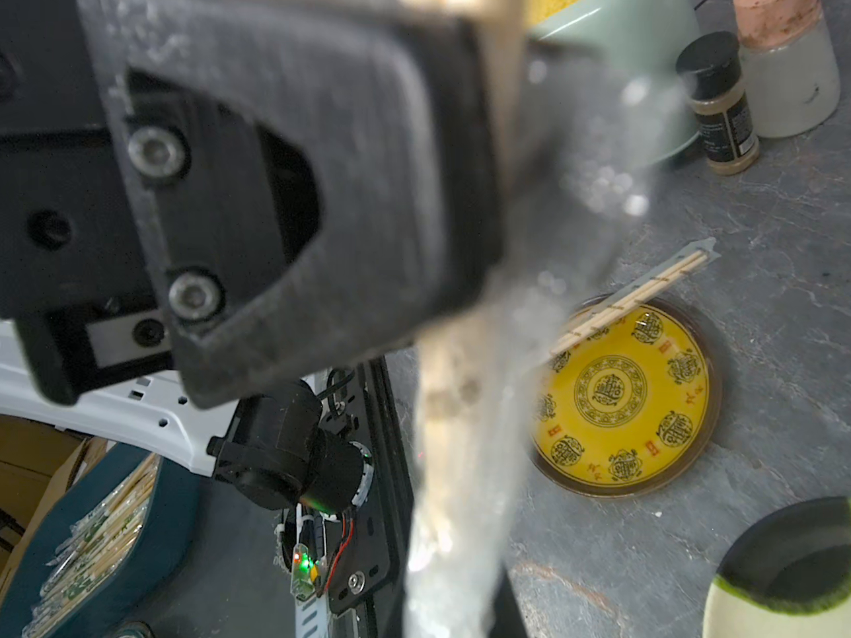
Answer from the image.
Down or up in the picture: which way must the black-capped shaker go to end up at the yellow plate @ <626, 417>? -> Down
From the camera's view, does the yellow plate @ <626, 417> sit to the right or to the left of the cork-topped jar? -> Left
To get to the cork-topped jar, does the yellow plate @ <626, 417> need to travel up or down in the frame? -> Up
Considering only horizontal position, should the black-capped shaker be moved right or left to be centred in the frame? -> Left
